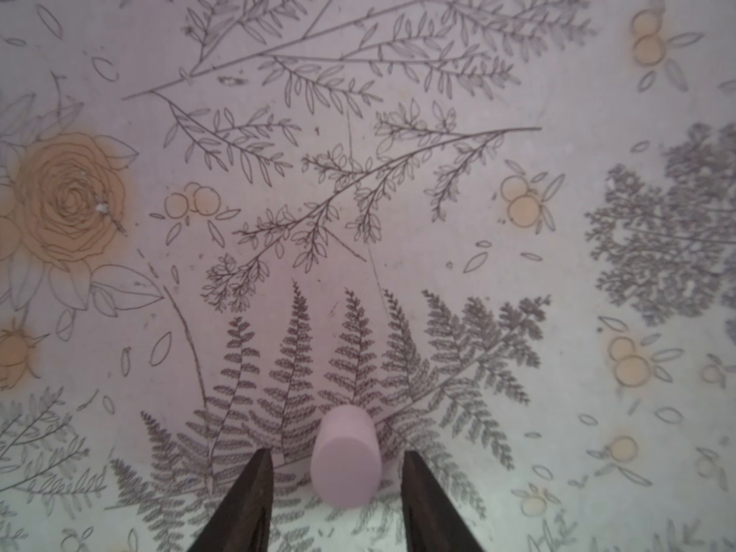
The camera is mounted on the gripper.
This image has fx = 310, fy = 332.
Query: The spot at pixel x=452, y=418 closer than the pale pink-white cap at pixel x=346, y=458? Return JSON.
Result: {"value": false}
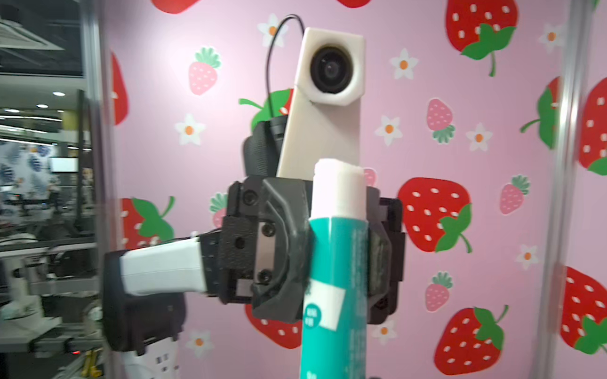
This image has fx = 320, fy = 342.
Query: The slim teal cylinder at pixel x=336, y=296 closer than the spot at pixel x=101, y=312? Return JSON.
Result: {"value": true}
